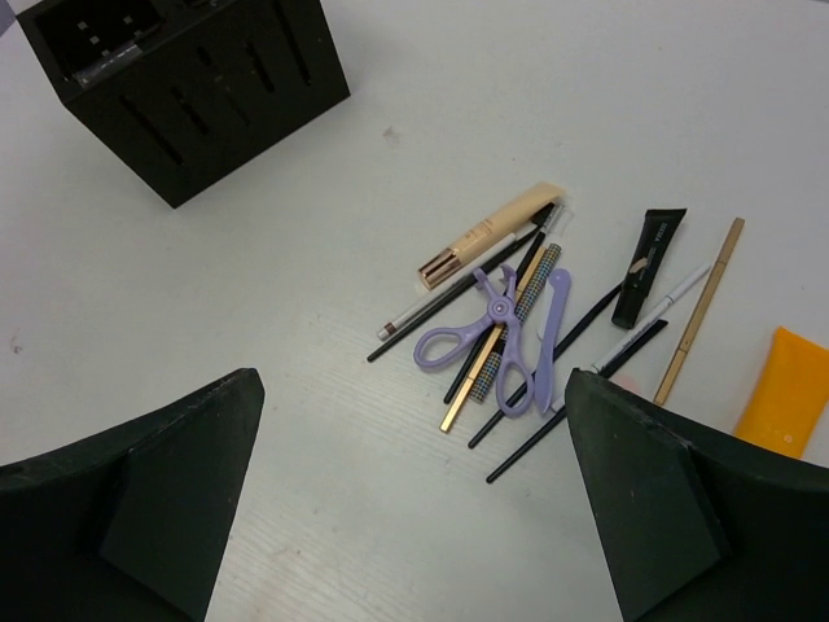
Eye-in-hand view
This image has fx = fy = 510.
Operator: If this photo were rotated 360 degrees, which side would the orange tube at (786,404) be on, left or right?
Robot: right
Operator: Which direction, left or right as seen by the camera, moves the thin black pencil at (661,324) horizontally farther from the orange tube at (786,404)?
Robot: left
